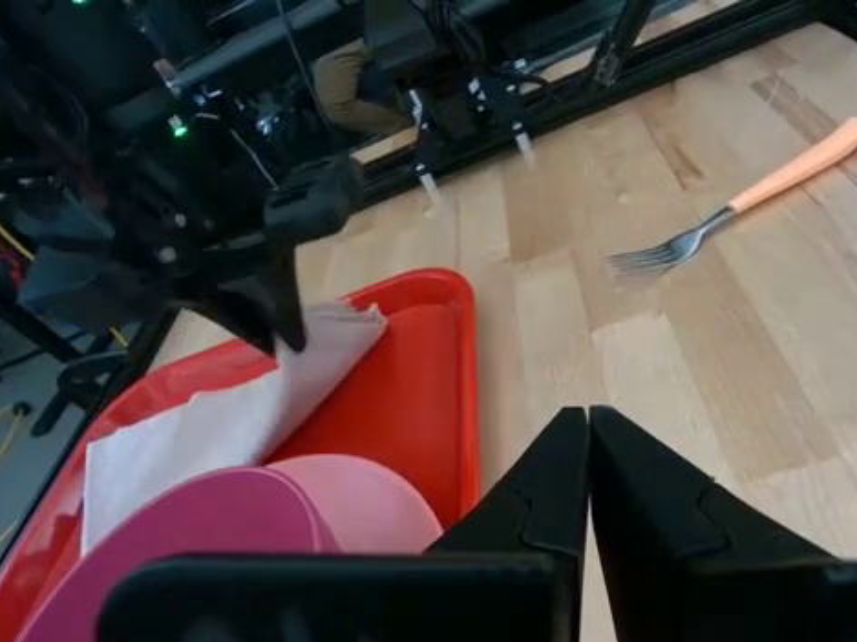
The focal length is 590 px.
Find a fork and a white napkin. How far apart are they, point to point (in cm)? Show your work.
Fork: pixel (832, 149), depth ≈ 39.8 cm
White napkin: pixel (220, 432), depth ≈ 40.5 cm
Offset across the image ≈ 46.0 cm
Depth offset = 40.5 - 39.8 = 0.7 cm
Distance = sqrt(offset across the image^2 + depth offset^2) = sqrt(46.0^2 + 0.7^2) = 46.0 cm
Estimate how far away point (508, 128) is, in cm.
60.3
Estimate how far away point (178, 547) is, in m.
0.291
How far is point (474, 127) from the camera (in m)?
0.609
